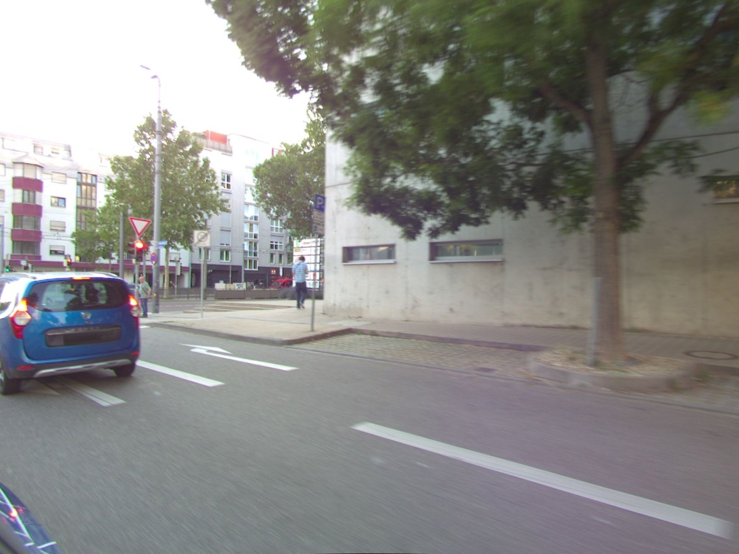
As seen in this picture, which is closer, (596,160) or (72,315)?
(72,315)

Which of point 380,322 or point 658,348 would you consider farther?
point 380,322

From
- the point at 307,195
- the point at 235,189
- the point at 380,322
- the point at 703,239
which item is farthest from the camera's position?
the point at 235,189

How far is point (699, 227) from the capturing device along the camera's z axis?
9.56 metres

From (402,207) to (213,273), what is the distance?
2490 inches

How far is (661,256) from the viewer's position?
9.88 m

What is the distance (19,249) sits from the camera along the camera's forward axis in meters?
55.3

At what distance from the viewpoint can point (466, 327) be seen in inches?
465

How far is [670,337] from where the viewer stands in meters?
9.36

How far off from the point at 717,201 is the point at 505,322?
5.07 metres

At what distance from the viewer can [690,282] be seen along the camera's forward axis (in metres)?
9.63

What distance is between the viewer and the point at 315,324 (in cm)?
1358

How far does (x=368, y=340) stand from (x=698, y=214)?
25.0 ft

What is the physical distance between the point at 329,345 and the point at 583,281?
605 cm

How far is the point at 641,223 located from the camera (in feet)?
22.9

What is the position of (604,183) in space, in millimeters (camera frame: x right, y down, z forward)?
(3517, -1367, 6842)

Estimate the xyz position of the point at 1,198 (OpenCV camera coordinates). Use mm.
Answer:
(-39766, -8235, 50226)

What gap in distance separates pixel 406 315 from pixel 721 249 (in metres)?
7.39

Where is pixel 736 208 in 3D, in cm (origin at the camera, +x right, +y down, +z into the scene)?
(749, -136, 931)

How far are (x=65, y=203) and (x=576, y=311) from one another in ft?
198

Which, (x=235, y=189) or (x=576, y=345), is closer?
(x=576, y=345)

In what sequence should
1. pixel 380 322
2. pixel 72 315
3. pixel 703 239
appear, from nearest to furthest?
pixel 72 315, pixel 703 239, pixel 380 322

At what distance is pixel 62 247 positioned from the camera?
54.3m
